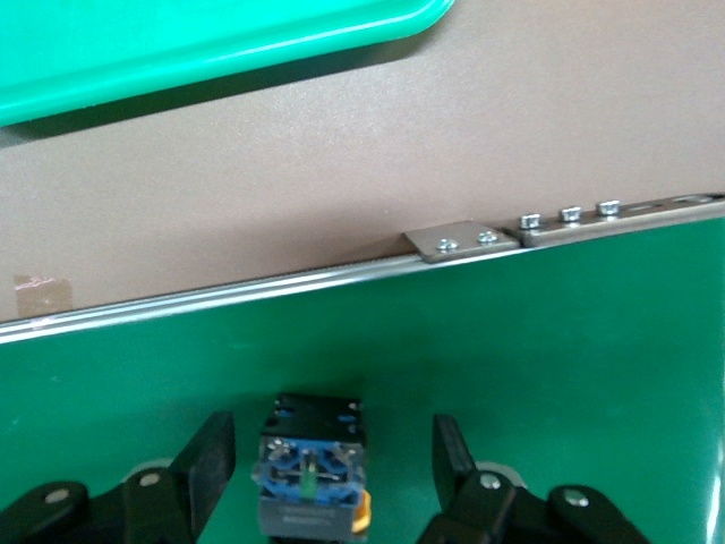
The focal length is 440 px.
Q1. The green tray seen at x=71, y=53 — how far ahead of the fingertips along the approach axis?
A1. It's 5.4 centimetres.

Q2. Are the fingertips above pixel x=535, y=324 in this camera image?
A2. No.

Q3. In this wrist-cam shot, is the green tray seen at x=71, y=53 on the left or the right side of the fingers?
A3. Left, as far as I can tell.

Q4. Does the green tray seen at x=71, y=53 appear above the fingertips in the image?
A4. Yes.

